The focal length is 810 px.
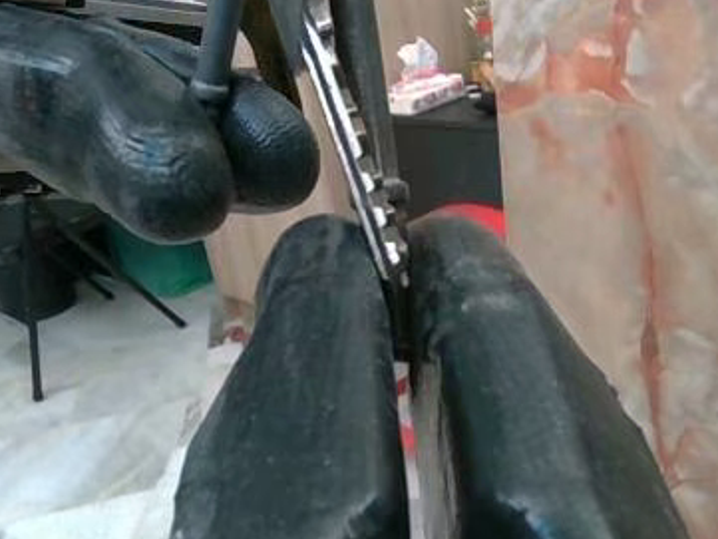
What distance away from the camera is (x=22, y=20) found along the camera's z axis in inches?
5.55

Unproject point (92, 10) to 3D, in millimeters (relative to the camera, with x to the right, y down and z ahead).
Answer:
(-64, -62, 187)

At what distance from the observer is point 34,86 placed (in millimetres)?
129

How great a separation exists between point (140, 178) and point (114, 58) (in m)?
0.026

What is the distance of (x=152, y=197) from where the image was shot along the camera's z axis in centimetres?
11.2

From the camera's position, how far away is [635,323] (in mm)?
685

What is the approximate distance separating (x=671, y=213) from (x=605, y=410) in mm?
614

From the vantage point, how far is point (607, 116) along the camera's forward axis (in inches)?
25.55

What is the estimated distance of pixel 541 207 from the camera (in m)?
0.726

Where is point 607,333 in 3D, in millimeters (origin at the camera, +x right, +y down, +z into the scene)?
(222, 56, 709)

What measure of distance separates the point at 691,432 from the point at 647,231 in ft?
0.577

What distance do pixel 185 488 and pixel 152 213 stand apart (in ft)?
0.184

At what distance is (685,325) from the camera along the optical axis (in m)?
0.650

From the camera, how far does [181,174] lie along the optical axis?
11.1cm

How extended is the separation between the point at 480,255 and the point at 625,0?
1.967 feet

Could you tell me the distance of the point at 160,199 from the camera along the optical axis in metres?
0.111

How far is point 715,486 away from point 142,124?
2.225ft

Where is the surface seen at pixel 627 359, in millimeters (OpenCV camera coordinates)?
(236, 78, 701)
